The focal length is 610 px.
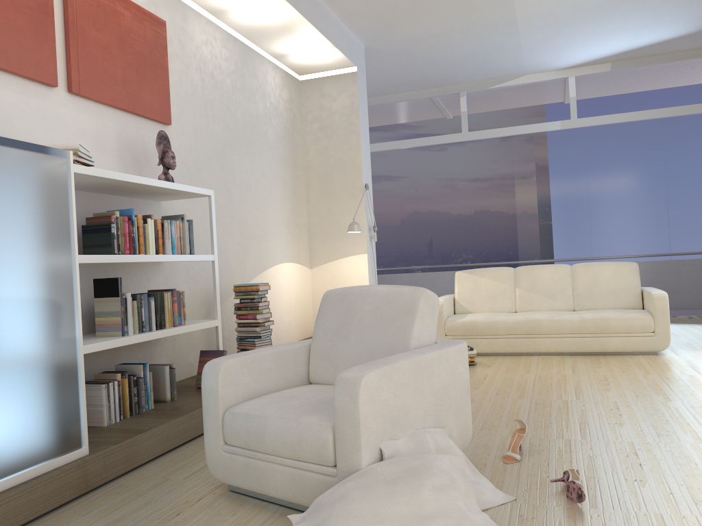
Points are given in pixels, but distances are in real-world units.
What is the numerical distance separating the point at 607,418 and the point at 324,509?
7.01 feet

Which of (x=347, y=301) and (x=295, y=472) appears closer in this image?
(x=295, y=472)

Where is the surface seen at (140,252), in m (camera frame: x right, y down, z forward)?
(-1.26, -0.06, 3.64)

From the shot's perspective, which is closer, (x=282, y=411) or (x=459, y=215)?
(x=282, y=411)

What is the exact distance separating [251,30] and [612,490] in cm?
495

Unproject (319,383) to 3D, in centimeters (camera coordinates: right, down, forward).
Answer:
(-16, 60, 304)

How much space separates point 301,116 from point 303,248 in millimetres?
1568

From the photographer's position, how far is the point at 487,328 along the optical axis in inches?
234

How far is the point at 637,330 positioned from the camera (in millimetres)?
5525

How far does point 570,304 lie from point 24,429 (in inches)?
205

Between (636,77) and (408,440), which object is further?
(636,77)

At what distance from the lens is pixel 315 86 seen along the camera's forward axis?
7.12 m

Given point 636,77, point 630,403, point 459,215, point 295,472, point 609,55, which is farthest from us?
point 459,215

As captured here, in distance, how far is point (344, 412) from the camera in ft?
7.25

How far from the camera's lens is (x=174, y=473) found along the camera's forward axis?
2952 mm

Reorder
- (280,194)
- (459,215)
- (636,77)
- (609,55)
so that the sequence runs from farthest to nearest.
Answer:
(459,215) > (636,77) > (609,55) > (280,194)

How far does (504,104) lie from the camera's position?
33.1 ft

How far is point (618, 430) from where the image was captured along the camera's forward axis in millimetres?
3258

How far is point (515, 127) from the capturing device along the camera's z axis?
889cm

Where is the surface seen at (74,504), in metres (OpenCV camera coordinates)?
(-1.19, 1.04, 2.62)

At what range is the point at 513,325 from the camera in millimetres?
5872

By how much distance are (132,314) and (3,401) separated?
1222mm

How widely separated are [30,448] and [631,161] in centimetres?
817
